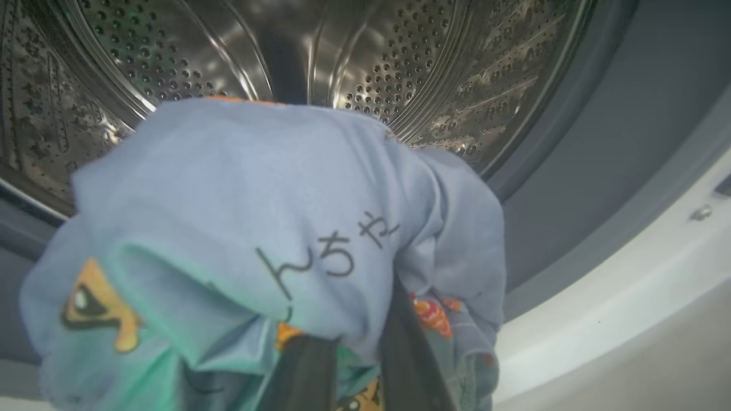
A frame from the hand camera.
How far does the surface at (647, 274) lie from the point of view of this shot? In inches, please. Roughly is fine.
6 inches.
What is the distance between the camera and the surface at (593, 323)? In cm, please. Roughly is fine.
16 centimeters.
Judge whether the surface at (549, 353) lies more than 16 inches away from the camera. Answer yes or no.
No.
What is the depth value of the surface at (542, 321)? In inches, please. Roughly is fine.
7 inches.
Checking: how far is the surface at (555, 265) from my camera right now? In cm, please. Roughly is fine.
12 centimeters.
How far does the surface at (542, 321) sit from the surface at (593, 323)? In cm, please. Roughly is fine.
3 centimeters.
